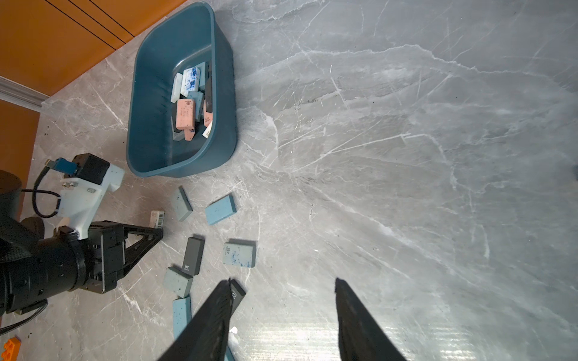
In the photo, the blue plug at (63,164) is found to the left of the gripper.
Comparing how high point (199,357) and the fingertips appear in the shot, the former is lower.
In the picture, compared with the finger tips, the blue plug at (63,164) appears higher.
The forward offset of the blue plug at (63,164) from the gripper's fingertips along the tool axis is 6 in.
